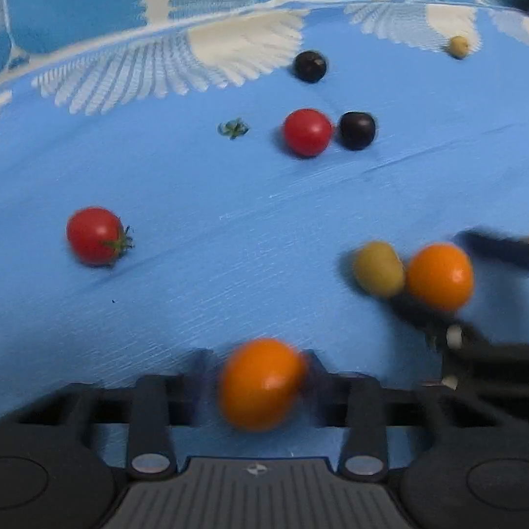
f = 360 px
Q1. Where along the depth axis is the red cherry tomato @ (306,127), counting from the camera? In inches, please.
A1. Approximately 8.1 in.

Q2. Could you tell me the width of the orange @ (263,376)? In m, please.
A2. Approximately 0.030 m.

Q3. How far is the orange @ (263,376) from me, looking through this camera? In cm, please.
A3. Approximately 12.8 cm.

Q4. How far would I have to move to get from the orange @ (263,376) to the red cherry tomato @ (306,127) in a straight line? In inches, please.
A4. Approximately 5.9 in.

